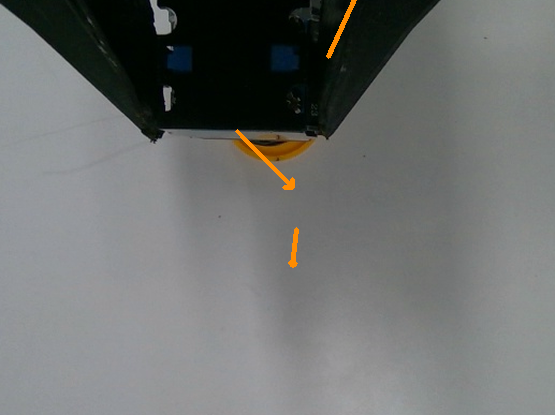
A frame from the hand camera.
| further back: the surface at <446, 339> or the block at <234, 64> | surface at <446, 339> |
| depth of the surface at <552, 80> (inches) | 5.7 |
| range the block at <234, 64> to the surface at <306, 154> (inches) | 3.0 |
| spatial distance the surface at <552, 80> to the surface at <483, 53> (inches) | 1.0 |
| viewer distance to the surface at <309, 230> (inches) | 6.4 |
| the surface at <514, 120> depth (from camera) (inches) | 5.8 |
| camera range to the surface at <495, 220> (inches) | 6.0 |
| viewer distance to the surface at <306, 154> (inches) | 6.3 |
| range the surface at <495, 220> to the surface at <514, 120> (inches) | 1.4 |
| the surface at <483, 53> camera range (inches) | 5.8 |
